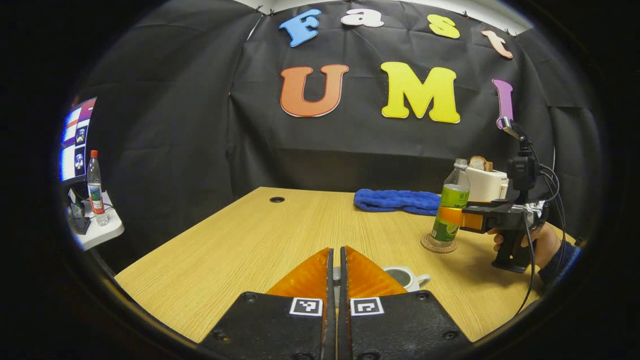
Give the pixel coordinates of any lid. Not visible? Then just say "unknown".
column 335, row 274
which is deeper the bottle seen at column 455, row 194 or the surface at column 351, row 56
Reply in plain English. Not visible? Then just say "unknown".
The surface at column 351, row 56 lies farther out.
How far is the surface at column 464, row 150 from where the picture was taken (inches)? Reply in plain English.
The camera is 21.4 in from the surface at column 464, row 150.
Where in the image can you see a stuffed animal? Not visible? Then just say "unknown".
unknown
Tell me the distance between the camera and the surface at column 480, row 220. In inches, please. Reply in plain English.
7.7 in, roughly.
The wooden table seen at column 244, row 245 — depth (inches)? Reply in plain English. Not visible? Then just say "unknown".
About 12.9 in.
